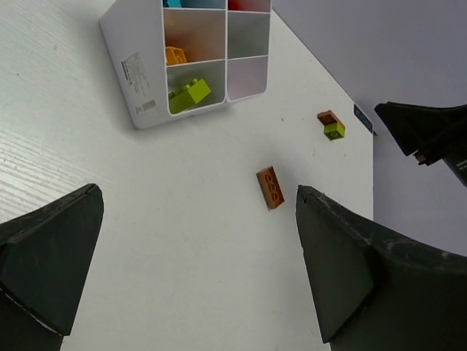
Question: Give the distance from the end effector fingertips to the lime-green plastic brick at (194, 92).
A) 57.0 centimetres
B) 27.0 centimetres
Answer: B

